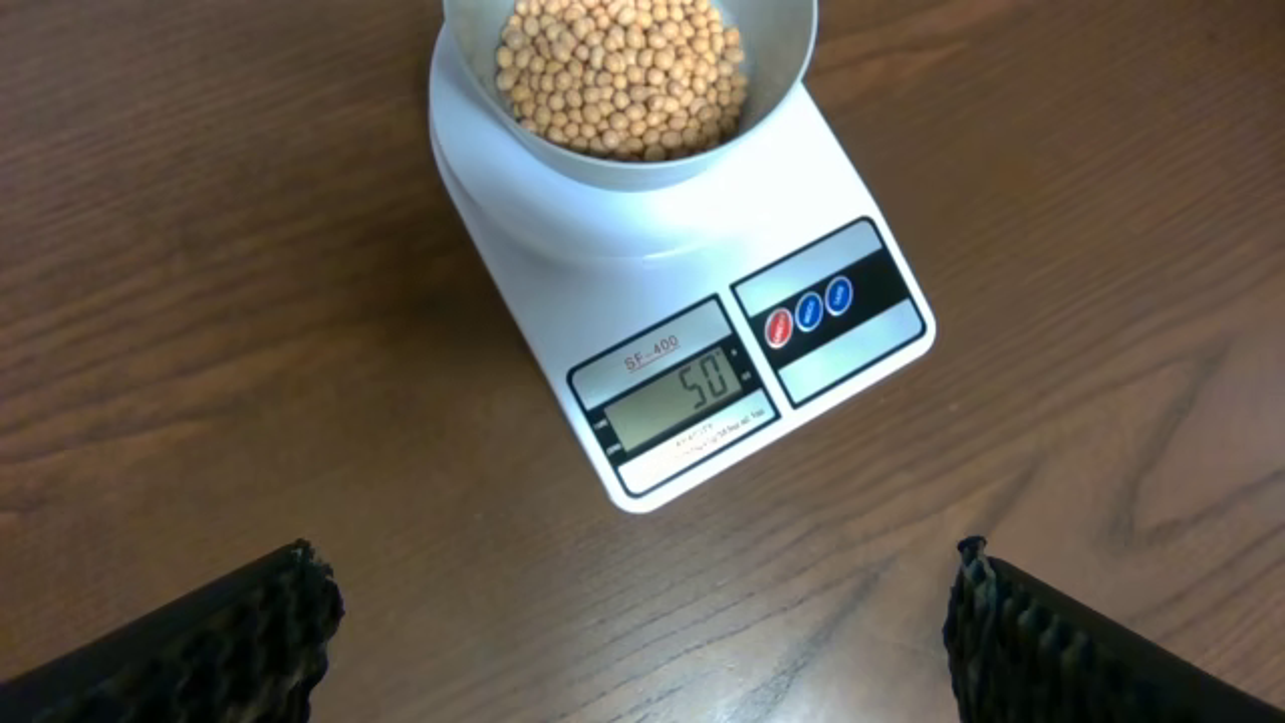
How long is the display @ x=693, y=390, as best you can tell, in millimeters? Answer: approx. 50 millimeters
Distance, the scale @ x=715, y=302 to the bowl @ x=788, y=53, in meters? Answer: approx. 0.09 meters
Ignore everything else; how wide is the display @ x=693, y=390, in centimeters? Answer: approx. 2 centimeters
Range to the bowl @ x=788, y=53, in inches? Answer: approx. 9 inches
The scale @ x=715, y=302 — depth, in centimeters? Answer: approx. 26 centimeters
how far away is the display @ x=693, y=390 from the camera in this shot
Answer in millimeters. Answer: approx. 253 millimeters
